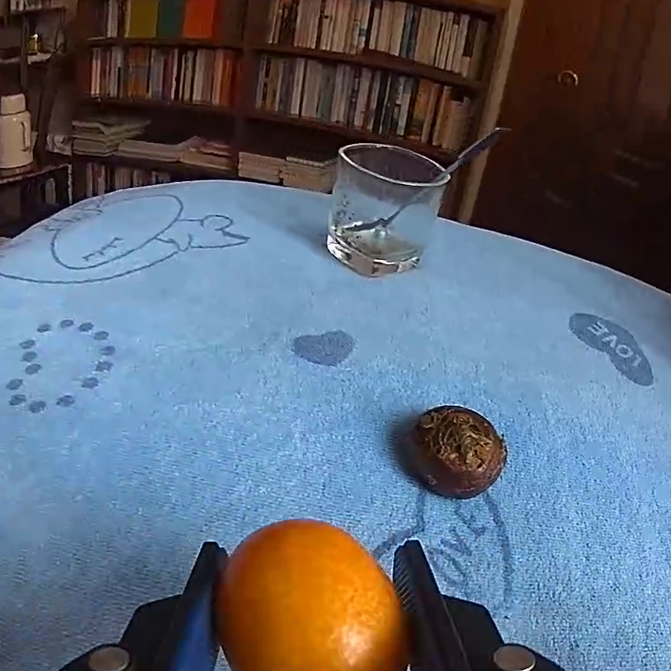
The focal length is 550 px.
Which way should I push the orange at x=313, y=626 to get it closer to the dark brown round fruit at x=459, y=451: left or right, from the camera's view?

Right.

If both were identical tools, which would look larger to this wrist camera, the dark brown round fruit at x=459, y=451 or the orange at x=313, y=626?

The orange.

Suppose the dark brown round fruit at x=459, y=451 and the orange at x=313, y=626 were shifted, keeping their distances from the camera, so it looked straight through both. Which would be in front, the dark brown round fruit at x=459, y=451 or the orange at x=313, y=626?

The orange.

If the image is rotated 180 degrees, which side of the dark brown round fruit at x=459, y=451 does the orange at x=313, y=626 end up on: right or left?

Right.

